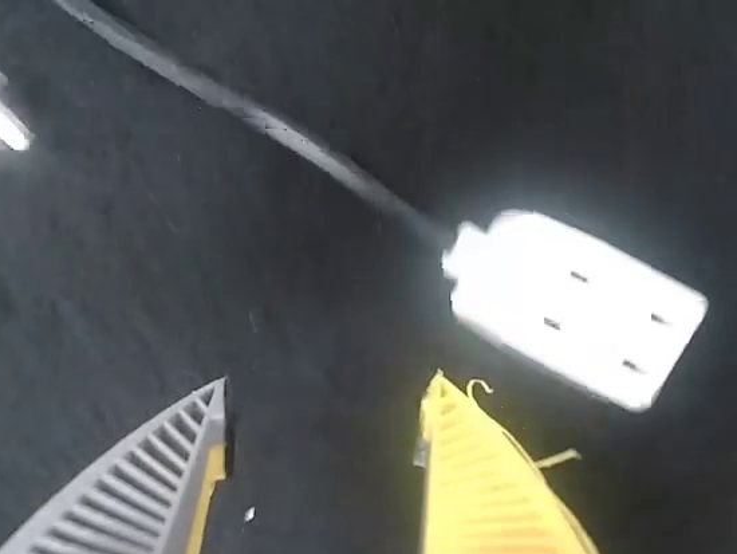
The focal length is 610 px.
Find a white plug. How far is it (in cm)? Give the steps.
Pixel: (544, 289)
Edges: (455, 243), (676, 358)
Size in the image = sqrt((676 - 455)^2 + (358 - 243)^2) = 249 px
True size ≈ 6.0 cm
Distance from the camera = focal length * true size / size in the image = 610 * 6.0 / 249 = 14.7 cm
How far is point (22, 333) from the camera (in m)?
0.16
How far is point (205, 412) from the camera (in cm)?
11.5
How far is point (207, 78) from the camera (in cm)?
15.1
